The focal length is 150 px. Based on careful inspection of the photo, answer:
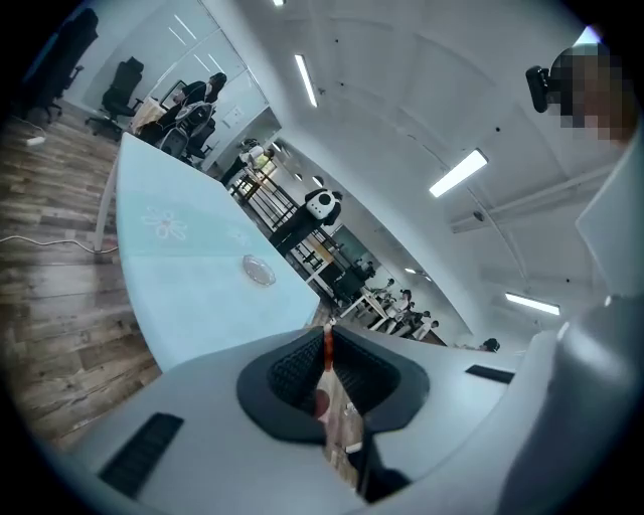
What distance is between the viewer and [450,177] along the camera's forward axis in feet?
5.164

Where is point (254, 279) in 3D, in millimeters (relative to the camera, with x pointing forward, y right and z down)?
(530, -258, 86)

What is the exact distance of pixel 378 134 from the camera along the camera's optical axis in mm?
2883

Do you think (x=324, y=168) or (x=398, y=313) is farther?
(x=398, y=313)

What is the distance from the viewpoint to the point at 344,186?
343.5 cm

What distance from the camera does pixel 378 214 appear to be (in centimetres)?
333.8

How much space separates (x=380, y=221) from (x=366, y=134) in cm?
232.2

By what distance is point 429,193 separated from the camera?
3.006m

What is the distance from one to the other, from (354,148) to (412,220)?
7.483ft

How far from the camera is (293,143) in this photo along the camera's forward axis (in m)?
3.608

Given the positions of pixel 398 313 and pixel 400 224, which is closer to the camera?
pixel 400 224

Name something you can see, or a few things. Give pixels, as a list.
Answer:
- thin orange-and-white shrimp (325, 354)

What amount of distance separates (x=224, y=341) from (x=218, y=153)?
13.974ft

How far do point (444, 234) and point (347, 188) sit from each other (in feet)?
8.504

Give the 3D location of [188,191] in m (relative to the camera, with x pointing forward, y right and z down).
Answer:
(0.537, -0.627, -0.299)

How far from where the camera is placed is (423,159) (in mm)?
2546

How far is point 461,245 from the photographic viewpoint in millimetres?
2982
